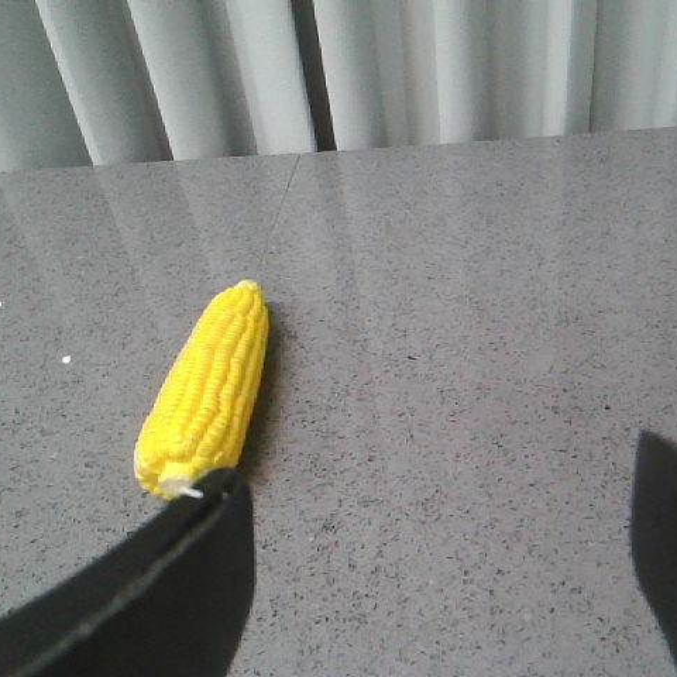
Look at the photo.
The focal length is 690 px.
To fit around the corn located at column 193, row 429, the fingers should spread 0.047 m.
